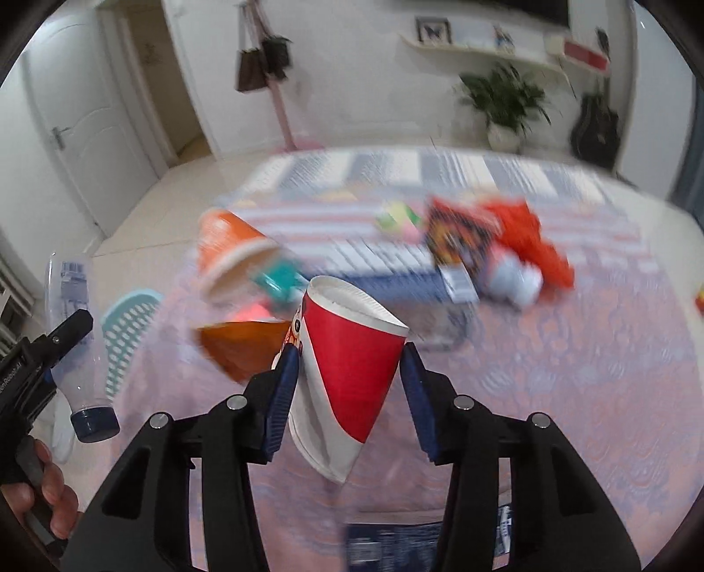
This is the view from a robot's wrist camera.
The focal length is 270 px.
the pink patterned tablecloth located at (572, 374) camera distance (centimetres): 17
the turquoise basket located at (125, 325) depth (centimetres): 43
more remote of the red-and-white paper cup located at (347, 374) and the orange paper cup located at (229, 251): orange paper cup
